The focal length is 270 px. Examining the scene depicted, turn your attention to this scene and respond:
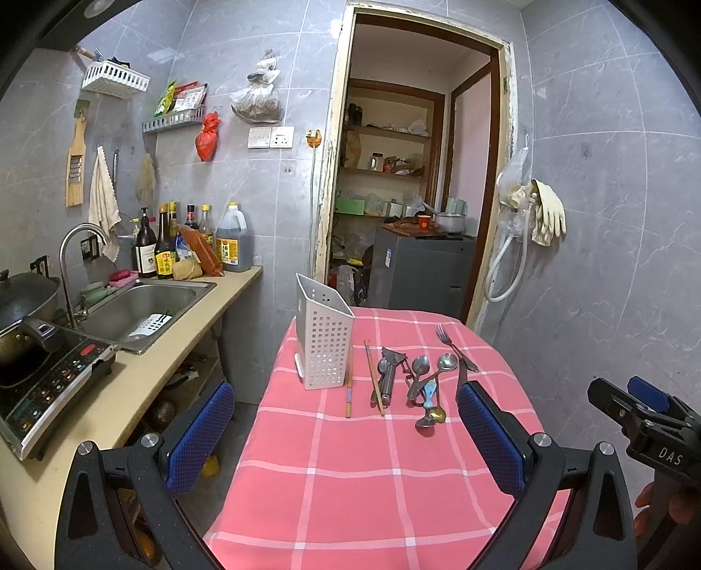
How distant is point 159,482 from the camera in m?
0.047

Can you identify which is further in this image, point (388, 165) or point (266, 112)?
point (388, 165)

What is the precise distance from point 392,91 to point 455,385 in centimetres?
228.1

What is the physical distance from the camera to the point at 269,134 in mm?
813

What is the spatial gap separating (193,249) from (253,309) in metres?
0.383

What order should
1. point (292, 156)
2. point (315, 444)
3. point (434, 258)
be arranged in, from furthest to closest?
point (434, 258) → point (292, 156) → point (315, 444)

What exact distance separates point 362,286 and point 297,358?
1.626 metres

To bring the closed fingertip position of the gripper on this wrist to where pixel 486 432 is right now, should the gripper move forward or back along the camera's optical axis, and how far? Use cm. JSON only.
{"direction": "back", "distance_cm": 5.1}

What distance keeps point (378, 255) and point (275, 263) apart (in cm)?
84.8

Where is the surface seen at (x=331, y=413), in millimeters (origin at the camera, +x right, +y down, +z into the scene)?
(-24, 163, 390)

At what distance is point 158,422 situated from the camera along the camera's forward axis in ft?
2.022

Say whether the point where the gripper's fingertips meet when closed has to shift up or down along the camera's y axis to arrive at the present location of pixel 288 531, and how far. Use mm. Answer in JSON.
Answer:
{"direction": "down", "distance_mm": 192}

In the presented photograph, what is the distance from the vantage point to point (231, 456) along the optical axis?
3.224 feet

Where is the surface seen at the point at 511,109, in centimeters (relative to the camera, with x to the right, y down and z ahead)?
(69.7, -83.0, 74.9)

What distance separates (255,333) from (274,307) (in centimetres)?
16.0

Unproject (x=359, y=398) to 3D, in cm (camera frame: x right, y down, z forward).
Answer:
(2.2, 15.4, 43.1)

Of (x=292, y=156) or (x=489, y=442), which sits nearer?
(x=489, y=442)

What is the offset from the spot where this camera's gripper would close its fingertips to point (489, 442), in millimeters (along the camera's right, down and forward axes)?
(51, 14, -53)

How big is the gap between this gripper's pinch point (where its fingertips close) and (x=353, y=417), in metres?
0.291

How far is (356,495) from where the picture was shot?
0.249 m

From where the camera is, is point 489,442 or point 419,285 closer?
point 489,442

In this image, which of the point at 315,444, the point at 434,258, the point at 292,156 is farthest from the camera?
the point at 434,258

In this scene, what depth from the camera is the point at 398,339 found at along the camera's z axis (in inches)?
23.70

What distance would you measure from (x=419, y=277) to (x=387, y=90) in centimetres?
164.1

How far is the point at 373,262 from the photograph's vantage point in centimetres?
183.4

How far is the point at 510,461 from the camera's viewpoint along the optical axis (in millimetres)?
62

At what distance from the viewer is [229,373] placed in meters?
1.216
